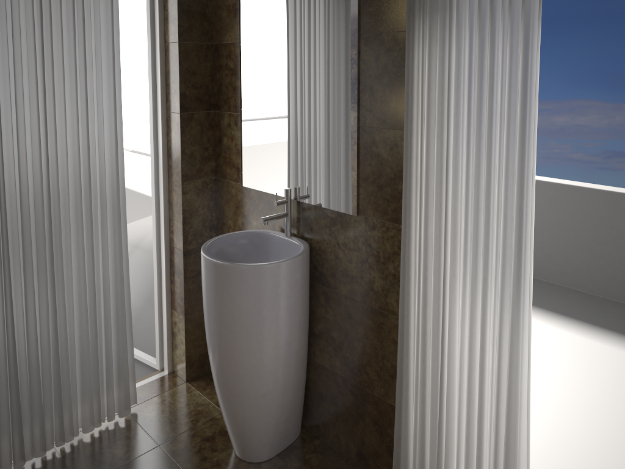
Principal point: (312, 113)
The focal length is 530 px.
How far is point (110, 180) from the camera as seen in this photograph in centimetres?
241

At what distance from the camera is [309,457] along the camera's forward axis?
2252 mm

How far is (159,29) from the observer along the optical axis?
2714 millimetres

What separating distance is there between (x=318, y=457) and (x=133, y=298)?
4.47ft

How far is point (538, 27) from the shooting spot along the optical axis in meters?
1.52

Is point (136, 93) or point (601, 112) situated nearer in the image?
point (136, 93)

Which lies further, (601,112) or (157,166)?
(601,112)

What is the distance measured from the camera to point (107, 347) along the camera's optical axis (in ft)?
7.95

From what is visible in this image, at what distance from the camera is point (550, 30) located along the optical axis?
48.8 feet

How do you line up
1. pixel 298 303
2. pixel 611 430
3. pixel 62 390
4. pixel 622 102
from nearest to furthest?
pixel 298 303 < pixel 62 390 < pixel 611 430 < pixel 622 102

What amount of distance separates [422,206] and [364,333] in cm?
64

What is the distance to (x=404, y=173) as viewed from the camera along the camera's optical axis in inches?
74.0

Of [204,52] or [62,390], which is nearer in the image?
[62,390]

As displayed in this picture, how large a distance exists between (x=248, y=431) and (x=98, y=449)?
0.71 meters

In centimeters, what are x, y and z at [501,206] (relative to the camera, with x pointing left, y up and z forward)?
(-59, -29, 165)

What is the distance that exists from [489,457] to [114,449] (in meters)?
1.59

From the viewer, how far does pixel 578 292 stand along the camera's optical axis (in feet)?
13.0

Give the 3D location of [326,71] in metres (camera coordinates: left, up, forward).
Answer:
(-0.06, 0.17, 2.17)

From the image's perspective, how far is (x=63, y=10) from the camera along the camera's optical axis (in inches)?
88.2

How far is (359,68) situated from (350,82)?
7 cm

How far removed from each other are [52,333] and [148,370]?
875 mm

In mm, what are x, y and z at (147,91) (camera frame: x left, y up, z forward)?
(883, 117, 2820)

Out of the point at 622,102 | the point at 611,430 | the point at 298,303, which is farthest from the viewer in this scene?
the point at 622,102
